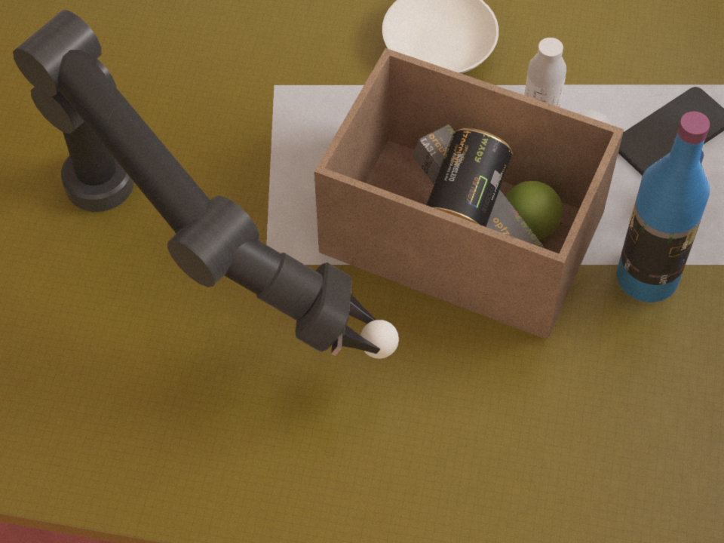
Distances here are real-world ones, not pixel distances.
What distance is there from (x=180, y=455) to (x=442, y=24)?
0.713 meters

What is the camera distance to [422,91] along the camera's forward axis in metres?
1.728

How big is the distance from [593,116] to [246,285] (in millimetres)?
531

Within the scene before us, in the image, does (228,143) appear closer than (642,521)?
No

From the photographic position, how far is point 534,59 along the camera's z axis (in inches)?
70.11

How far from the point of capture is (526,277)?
1.597 metres

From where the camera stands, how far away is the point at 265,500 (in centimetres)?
158.2

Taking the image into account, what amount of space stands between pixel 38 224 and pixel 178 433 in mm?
348

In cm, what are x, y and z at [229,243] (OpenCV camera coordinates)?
(-13.9, -2.9, 149.1)

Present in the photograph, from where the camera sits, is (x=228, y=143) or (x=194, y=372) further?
(x=228, y=143)

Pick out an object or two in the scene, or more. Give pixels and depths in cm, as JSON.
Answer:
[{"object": "can", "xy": [470, 175], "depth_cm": 163.0}, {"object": "bottle", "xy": [547, 72], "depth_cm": 177.1}]

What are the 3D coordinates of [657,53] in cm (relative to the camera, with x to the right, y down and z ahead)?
(39.8, -29.3, 192.0)

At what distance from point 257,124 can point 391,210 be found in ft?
1.081

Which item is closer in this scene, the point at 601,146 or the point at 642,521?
the point at 642,521

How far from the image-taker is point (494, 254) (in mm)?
1588

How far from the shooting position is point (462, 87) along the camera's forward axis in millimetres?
1688

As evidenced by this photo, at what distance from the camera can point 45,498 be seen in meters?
1.584

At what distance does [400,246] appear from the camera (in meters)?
1.659
